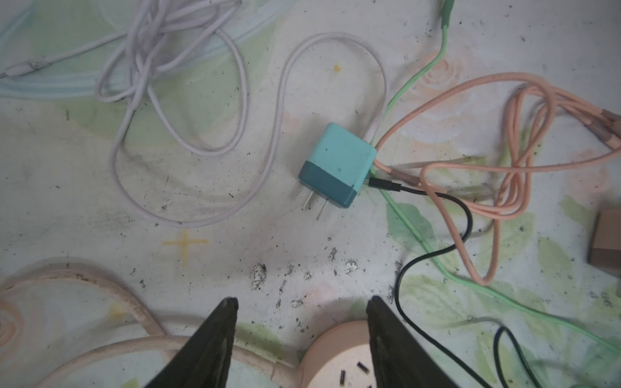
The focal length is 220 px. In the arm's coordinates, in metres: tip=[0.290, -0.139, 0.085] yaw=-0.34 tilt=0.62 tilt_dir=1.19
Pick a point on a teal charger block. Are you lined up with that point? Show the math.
Teal charger block: at (337, 166)
Spot straight below the gripper: (297, 274)
Offset right in the picture ~ 0.027 m
Offset up in the picture ~ 0.072 m
Picture right, in the arm's axes = (cos(yaw), sin(yaw)) = (cos(-0.34), sin(-0.34)) = (0.943, -0.333)
Picture up, in the arm's axes = (-sin(yaw), cos(yaw)) = (0.333, 0.943)
Move = offset right * picture right + offset up * picture up = 0.027 * (0.943, -0.333) + 0.072 * (0.333, 0.943) = (0.049, 0.059) m
New position = tip + move = (0.290, -0.139) + (0.049, 0.059) = (0.339, -0.080) m
Distance to move = sqrt(0.049**2 + 0.059**2) = 0.077 m
Lined up (within 0.02 m)? 0.077 >= 0.02, so no
